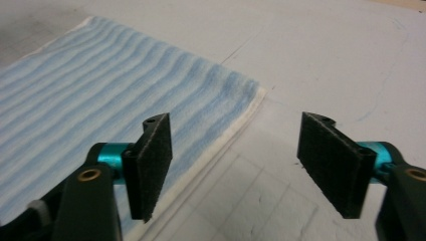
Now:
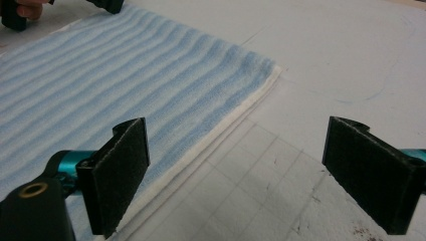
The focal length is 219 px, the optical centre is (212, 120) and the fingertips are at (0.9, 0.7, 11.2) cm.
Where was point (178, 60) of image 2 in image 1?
[156, 84]
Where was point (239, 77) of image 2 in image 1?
[221, 101]
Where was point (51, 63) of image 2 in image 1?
[21, 93]
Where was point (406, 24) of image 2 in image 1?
[399, 29]
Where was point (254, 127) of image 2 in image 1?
[238, 158]
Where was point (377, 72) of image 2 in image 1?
[369, 87]
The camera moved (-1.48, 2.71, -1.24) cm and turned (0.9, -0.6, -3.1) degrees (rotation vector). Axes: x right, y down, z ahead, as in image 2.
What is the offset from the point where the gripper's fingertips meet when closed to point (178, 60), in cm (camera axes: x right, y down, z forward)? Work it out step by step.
Match in image 1: (156, 84)
Lens distortion: small
Without the rotation = (156, 84) rotated by (-0.9, 0.6, 3.1) degrees = (160, 85)
Shift in y = 85 - 60 = 25 px
Pixels from centre = 85 - 120 = -35 px
Depth = (focal length × move down - pixels from centre × move ahead) / shift = (219 × 2.71 - (-35) × (-1.24)) / 25 = (593.49 - 43.4) / 25 = 550.09 / 25 = 22.0 cm
Right of the camera = (x - centre x) × depth / focal length = (178 - 212) × 22.0 / 219 = -3.4 cm
Down from the camera = (y - centre y) × depth / focal length = (60 - 120) × 22.0 / 219 = -6.0 cm
From the fingertips = (right, down, depth) - fingertips = (-3.4, -6.0, 22.0) - (0.9, 0.7, 11.2) = (-4.3, -6.7, 10.8) cm
Between the fingers? no
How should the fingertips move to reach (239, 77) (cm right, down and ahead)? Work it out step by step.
Match in image 1: (221, 101)
Lens distortion: small
Without the rotation = (221, 101) rotated by (-0.9, 0.6, 3.1) degrees = (224, 105)
Shift in y = 105 - 77 = 28 px
Pixels from centre = 105 - 120 = -15 px
Depth = (focal length × move down - pixels from centre × move ahead) / shift = (219 × 2.71 - (-15) × (-1.24)) / 28 = (593.49 - 18.6) / 28 = 574.89 / 28 = 20.5 cm
Right of the camera = (x - centre x) × depth / focal length = (239 - 212) × 20.5 / 219 = 2.5 cm
Down from the camera = (y - centre y) × depth / focal length = (77 - 120) × 20.5 / 219 = -4.0 cm
From the fingertips = (right, down, depth) - fingertips = (2.5, -4.0, 20.5) - (0.9, 0.7, 11.2) = (1.6, -4.7, 9.3) cm
Between the fingers? no
